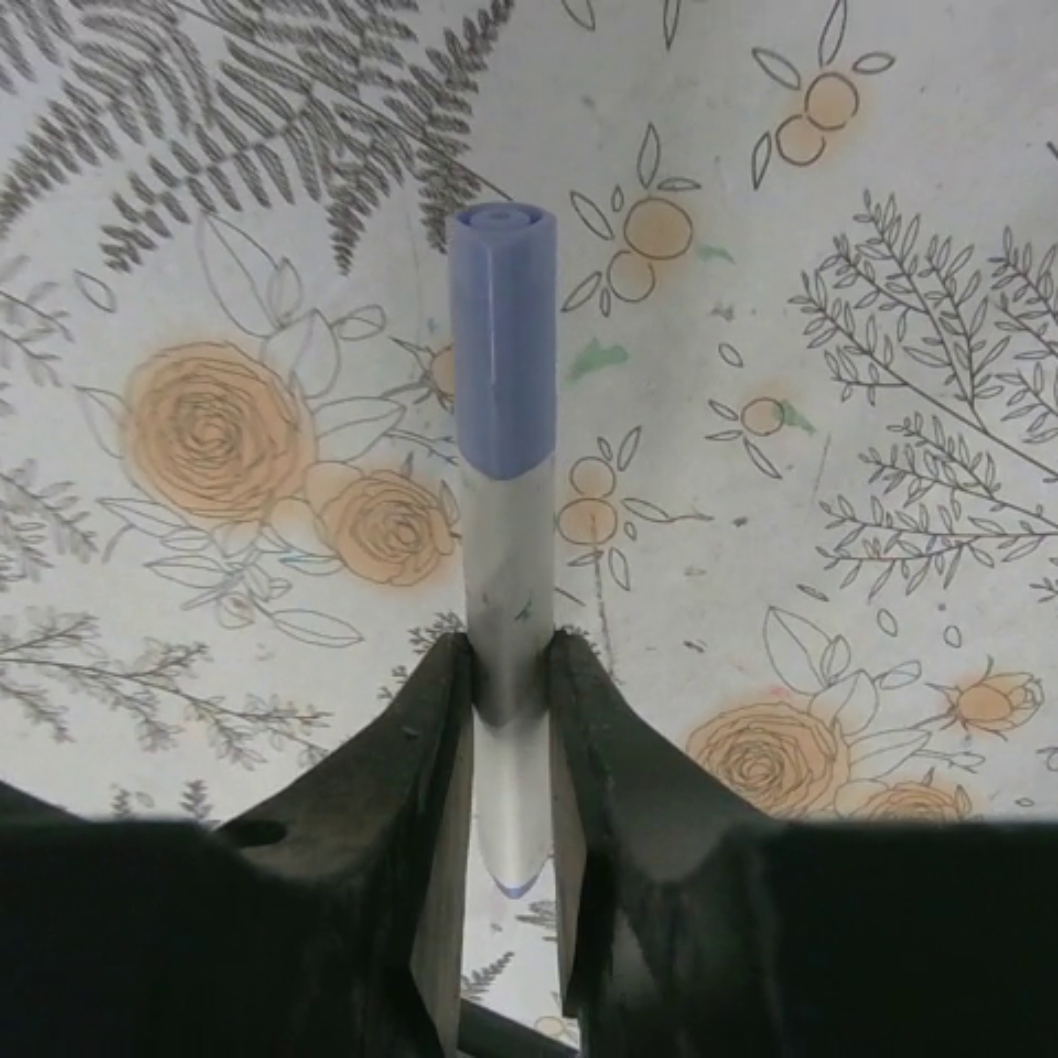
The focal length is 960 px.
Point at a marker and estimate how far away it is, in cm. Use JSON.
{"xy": [503, 236], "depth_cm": 10.2}
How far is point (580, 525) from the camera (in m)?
0.204
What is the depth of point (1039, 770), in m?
0.227
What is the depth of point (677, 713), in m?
0.223
